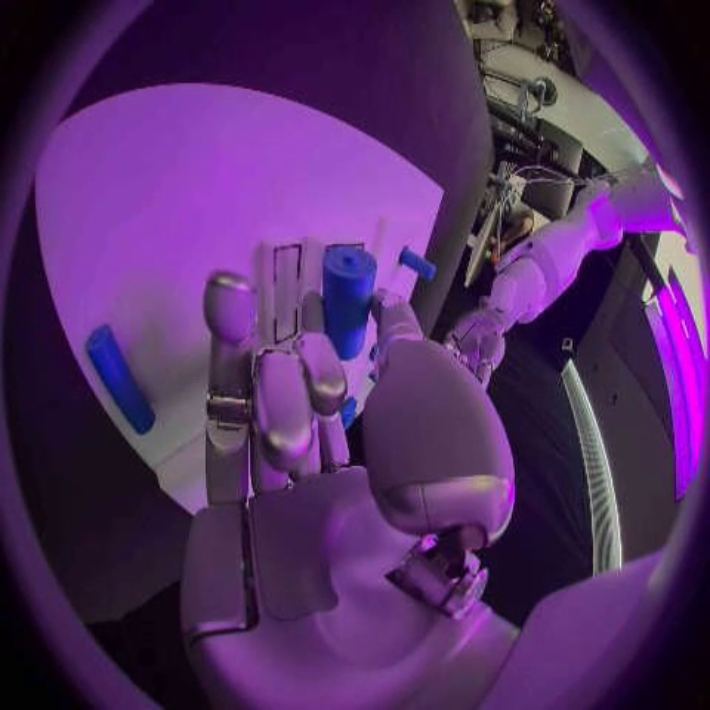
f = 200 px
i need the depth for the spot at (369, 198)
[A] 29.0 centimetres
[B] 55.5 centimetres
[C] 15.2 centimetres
C
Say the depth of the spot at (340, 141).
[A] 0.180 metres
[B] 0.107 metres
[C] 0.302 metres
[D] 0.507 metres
B
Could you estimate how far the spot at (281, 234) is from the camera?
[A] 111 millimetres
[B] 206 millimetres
A
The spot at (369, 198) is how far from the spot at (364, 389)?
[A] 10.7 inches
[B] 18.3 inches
A
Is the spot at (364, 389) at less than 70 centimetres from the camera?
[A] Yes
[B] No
A
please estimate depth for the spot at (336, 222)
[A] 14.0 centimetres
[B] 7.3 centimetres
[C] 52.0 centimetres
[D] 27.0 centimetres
A
